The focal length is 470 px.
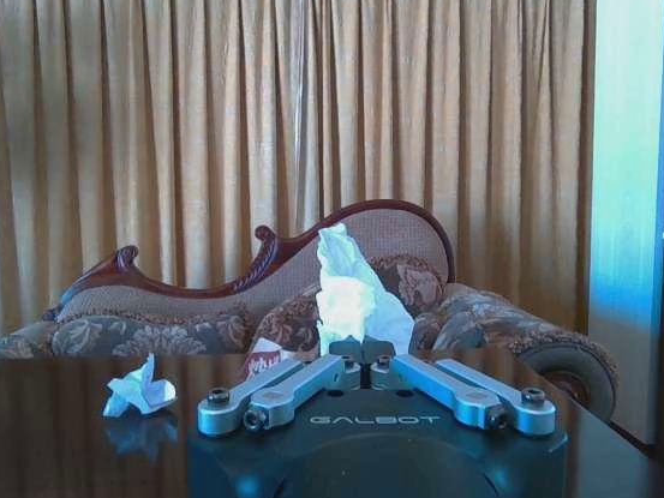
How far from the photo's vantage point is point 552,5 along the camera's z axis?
2.54 metres

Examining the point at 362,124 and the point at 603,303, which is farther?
the point at 362,124

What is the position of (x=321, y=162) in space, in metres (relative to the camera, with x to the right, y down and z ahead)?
(-0.057, -0.463, 2.508)

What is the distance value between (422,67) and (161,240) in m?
1.68

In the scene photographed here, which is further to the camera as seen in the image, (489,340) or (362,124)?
(362,124)

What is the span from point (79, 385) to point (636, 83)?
2.18 metres

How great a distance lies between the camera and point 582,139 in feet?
8.42

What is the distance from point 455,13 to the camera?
2.50 metres

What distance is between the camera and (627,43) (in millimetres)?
1925

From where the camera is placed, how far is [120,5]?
2.36m

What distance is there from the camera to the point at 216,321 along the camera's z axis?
177.8 centimetres

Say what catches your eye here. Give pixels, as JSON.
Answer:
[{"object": "crumpled white paper", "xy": [347, 293]}]

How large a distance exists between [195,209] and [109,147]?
54.5 cm

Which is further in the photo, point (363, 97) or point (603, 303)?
point (363, 97)

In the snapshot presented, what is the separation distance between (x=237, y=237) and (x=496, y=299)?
1395mm

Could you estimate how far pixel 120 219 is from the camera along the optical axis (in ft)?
8.12

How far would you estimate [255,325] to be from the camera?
1829 millimetres

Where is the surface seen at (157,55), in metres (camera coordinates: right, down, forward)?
(-0.896, -0.997, 2.395)
